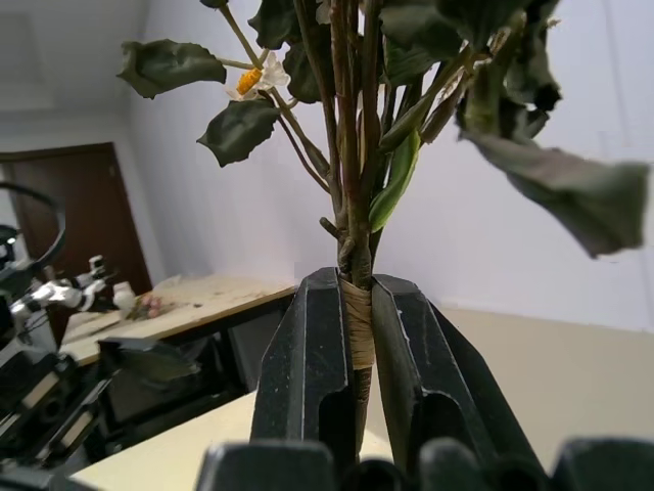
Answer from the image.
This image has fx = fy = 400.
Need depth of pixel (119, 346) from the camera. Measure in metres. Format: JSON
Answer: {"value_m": 0.258}
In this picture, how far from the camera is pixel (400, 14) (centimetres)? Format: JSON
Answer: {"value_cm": 8.4}
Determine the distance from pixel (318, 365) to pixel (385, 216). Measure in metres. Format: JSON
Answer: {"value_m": 0.046}
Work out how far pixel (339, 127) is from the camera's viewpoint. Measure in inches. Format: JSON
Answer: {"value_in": 3.8}
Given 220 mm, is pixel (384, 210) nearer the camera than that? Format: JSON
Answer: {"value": true}
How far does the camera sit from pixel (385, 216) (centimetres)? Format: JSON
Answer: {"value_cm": 9.7}
